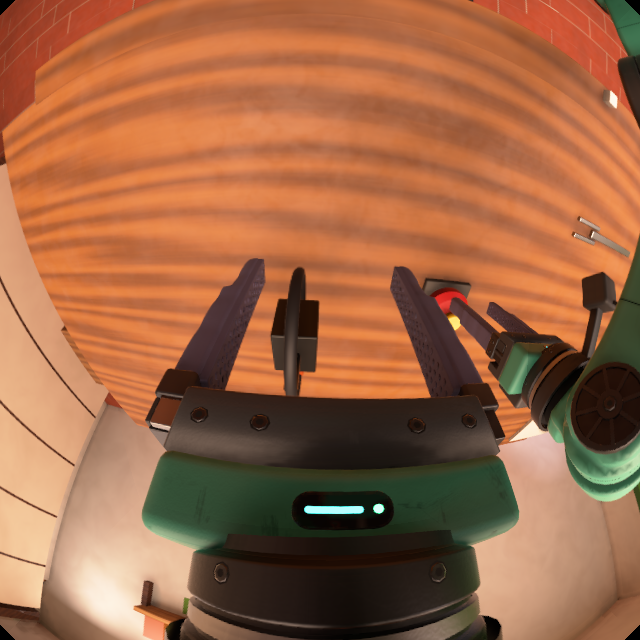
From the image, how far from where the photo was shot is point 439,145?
0.23 metres

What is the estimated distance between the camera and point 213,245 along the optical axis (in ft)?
1.05

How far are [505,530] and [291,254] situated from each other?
329 mm

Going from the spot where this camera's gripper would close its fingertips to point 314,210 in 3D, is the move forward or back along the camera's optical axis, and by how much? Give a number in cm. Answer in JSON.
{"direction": "forward", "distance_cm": 12.5}

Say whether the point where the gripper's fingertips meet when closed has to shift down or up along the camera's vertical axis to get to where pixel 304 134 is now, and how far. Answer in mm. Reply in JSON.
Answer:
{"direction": "up", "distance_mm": 166}

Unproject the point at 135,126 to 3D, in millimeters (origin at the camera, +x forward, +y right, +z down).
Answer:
(207, -224, -235)

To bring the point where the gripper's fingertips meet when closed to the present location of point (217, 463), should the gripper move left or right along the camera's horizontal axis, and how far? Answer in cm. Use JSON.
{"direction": "left", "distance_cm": 2.7}

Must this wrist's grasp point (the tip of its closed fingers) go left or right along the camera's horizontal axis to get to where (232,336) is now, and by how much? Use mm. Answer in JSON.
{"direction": "left", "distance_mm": 41}

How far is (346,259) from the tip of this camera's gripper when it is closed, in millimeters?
174

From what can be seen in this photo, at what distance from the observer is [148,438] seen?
6.788 ft

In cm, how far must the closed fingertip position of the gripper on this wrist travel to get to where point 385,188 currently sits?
17.2

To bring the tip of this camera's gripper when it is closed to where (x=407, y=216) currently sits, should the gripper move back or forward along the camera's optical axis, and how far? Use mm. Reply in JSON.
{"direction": "forward", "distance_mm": 124}

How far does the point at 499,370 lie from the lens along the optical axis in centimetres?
18.6

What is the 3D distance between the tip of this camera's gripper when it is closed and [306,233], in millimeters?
163

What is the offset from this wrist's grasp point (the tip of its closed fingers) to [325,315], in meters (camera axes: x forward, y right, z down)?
(0.224, 0.002, 0.023)

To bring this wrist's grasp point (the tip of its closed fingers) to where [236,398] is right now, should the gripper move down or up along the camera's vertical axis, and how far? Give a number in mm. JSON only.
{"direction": "down", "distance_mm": 49}

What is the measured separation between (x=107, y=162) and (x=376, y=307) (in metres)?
0.44

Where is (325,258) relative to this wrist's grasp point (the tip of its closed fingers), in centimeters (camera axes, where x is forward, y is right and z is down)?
(16.5, 0.1, -4.8)

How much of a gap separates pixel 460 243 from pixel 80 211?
0.56 meters

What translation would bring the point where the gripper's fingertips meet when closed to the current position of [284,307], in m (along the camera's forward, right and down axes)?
(0.077, -0.038, 0.018)
